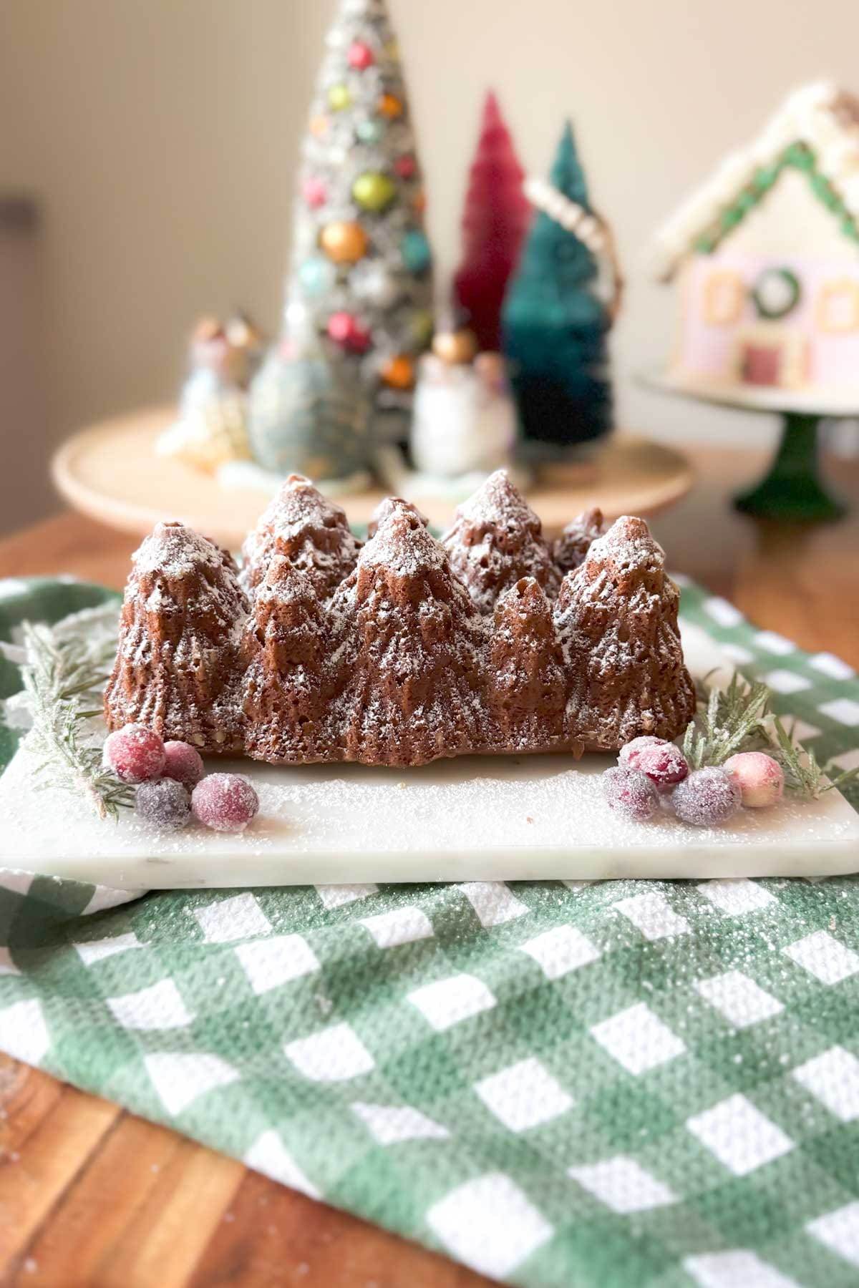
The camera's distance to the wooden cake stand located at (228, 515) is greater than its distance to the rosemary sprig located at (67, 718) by 21.0 cm.
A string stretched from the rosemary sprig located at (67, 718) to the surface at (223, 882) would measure 9.8 cm.
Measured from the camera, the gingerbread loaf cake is 64.6 cm away.
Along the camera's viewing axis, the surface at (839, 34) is 113.6 cm out.
